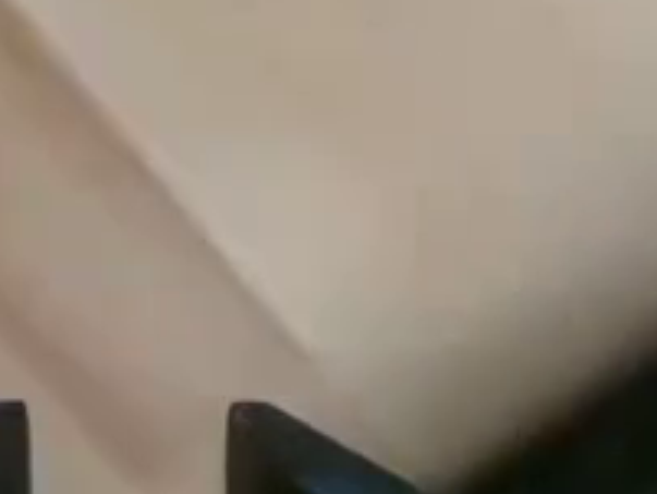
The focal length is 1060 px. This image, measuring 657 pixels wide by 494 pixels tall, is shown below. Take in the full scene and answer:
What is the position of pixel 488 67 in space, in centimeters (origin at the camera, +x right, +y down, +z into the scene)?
(2.6, -3.2, 20.1)

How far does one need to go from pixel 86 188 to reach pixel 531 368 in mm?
92

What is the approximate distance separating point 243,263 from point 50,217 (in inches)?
1.45

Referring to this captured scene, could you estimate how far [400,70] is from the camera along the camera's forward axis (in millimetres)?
198

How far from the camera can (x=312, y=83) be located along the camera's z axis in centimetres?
19.5

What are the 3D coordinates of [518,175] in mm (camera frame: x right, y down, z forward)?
(32, -13, 208)

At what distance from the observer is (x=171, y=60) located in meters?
0.187

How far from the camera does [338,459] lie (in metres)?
0.094

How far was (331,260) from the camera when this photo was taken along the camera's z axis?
0.205 meters

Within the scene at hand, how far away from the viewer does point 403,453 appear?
220 millimetres

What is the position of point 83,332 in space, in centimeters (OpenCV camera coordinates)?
(-4.6, 1.6, 19.8)

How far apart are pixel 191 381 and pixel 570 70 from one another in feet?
0.288

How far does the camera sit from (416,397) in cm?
21.7

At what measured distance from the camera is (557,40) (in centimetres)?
20.3

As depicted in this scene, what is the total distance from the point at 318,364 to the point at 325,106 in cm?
5.0

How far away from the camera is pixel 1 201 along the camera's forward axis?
7.37 inches

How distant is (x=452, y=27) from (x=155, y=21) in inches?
2.04
